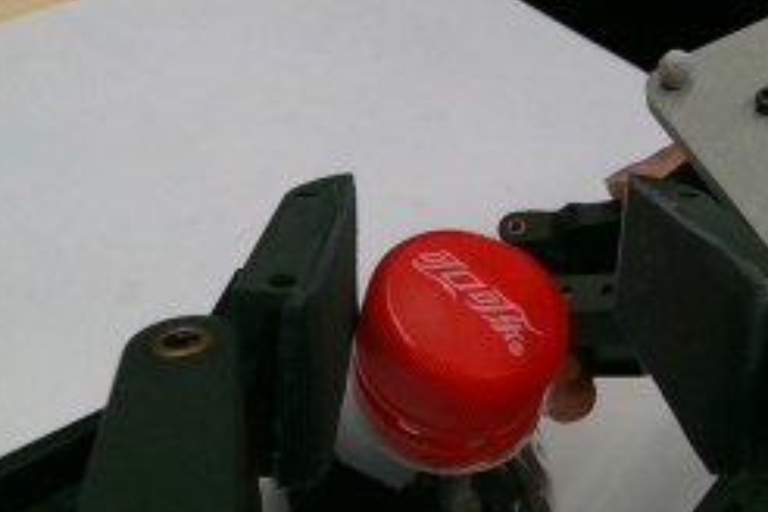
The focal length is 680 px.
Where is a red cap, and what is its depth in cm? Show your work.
Position in the image: (469, 416)
Edge pixels: (361, 328), (555, 377)
Apparent span = sqrt((555 - 361)^2 + (377 - 328)^2) = 200 px
Real span ≈ 2.9 cm
Distance from the camera = focal length * real span / apparent span = 680 * 2.9 / 200 = 9.9 cm
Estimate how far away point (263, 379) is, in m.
0.079
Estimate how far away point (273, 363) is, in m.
0.079
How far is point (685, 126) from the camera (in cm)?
10.9
